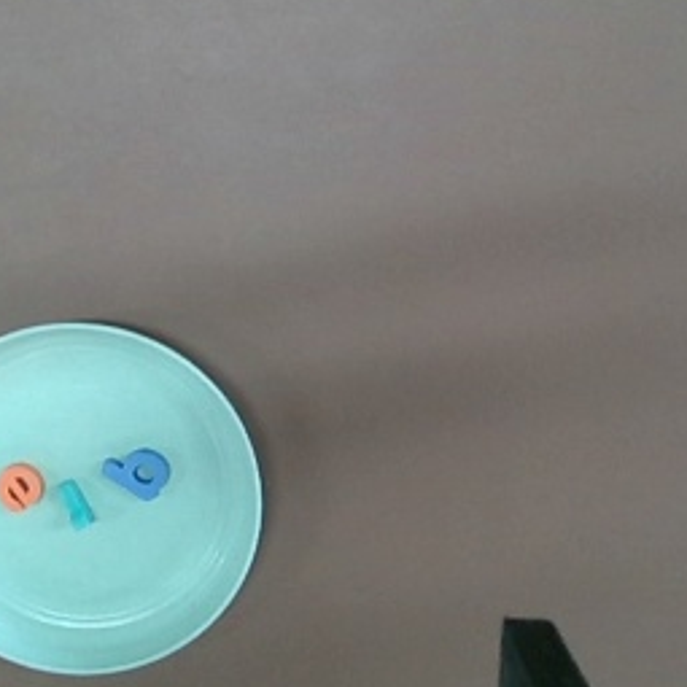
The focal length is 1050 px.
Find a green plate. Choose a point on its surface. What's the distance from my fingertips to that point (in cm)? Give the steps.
Where the fingertips would meet: pixel (205, 645), depth ≈ 16.4 cm
Green plate: pixel (82, 610), depth ≈ 58.9 cm
Forward = object depth - fingertip depth = 58.9 - 16.4 = 42.5 cm
Right of the fingertips ≈ -9.8 cm
Down from the fingertips ≈ 13.5 cm
Straight-line distance = sqrt(forward^2 + right^2 + down^2) = sqrt(42.5^2 + (-9.8)^2 + 13.5^2) = 45.7 cm
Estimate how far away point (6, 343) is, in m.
0.55
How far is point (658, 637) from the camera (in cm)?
59.1
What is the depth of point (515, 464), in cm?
57.8
